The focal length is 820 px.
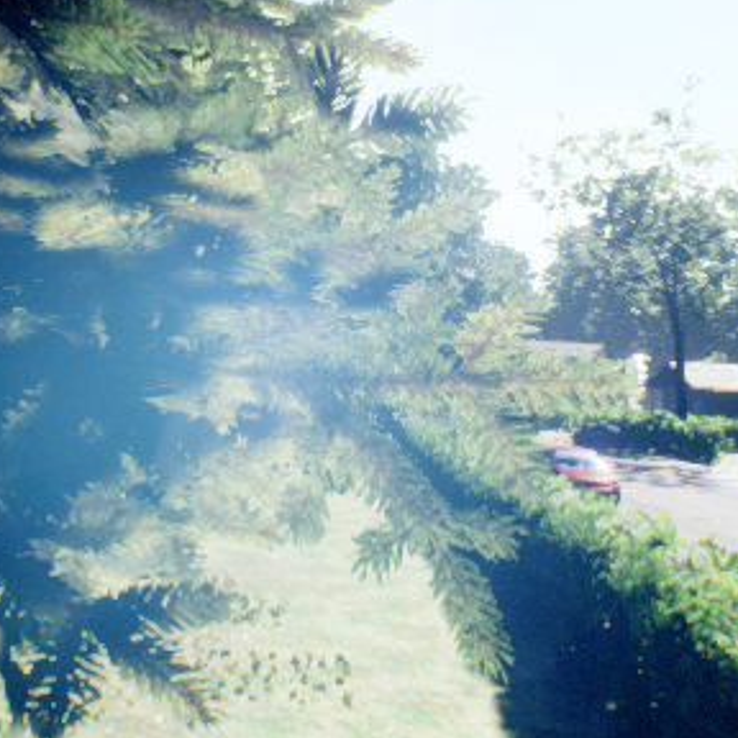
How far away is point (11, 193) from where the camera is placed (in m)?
3.08

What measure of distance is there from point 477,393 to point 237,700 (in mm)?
6540

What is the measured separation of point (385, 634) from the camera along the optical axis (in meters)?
11.6

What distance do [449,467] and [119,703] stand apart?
519 inches

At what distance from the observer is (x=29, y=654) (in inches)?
395

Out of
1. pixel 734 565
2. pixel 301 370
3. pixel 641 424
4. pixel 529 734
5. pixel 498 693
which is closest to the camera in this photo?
pixel 301 370

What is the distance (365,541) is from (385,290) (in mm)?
1029

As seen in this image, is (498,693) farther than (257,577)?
No

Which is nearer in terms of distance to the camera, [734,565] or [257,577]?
[734,565]

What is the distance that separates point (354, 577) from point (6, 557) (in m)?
11.7

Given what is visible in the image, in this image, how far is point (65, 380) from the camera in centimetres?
359

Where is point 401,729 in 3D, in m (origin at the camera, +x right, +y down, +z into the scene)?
(0.33, 3.40, 8.54)

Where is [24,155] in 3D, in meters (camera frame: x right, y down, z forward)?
(-1.24, -0.78, 2.90)

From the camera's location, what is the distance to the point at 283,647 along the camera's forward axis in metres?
10.8

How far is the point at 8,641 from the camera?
527 cm

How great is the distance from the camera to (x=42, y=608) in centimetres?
334

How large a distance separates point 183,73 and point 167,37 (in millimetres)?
182

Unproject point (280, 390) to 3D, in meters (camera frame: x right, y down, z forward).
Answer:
(-0.37, 0.07, 3.57)

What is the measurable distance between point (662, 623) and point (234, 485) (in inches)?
229

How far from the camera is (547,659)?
10.8 m

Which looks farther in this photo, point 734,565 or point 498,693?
point 498,693

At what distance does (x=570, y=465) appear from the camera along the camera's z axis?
25.9 meters

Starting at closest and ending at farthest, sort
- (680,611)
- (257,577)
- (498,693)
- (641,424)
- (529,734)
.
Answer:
(680,611) → (529,734) → (498,693) → (257,577) → (641,424)
